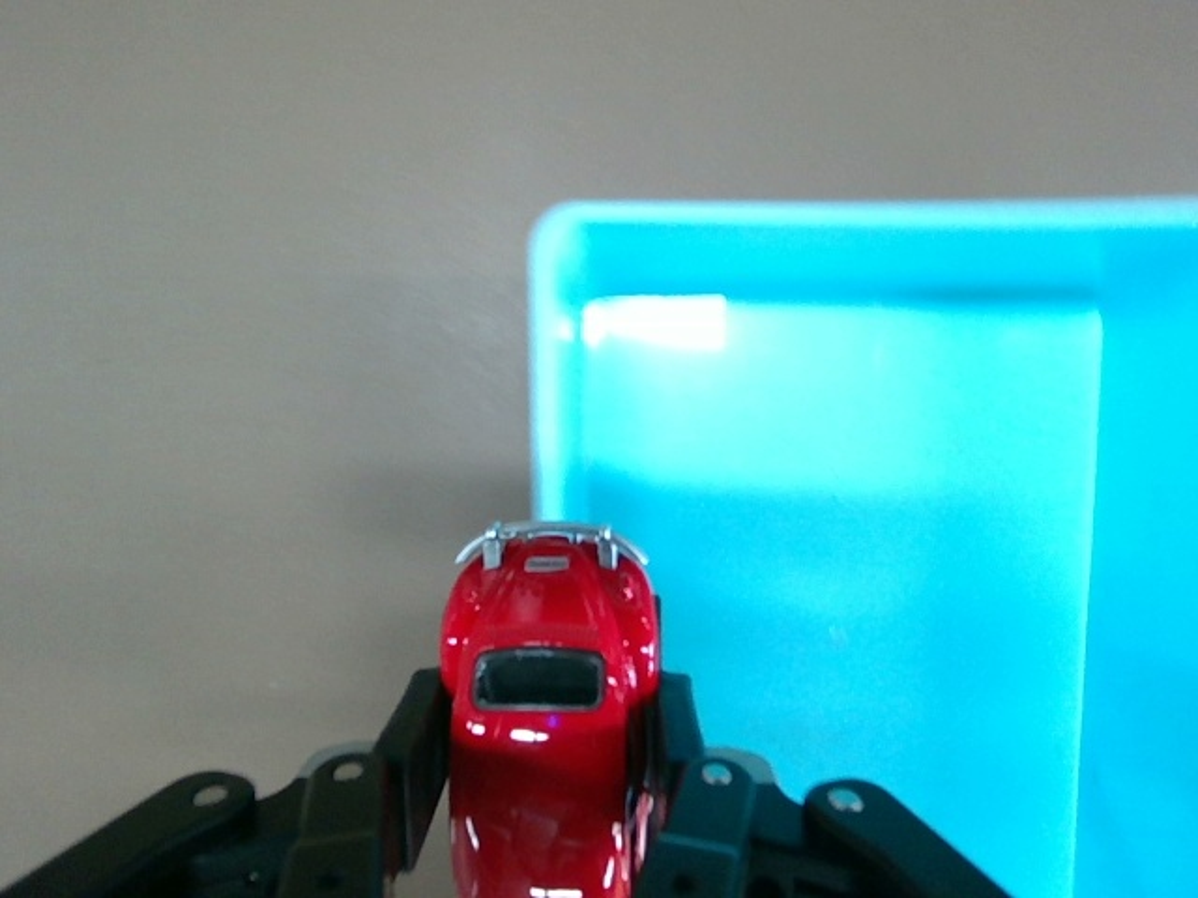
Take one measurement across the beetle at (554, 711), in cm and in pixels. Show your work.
True size ≈ 3.9 cm
Opposite edges: (449, 715), (657, 708)
Apparent size = √((657 - 449)² + (715 - 708)²) = 208 px
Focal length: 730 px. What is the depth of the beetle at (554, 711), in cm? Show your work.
Distance = focal length · true size / apparent size = 730 · 3.9 / 208 = 13.7 cm
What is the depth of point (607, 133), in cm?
30.2
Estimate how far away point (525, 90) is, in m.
0.301
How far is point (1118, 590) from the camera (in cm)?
29.6
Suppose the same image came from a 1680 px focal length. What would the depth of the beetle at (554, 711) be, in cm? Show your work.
Distance = focal length · true size / apparent size = 1680 · 3.9 / 208 = 31.5 cm
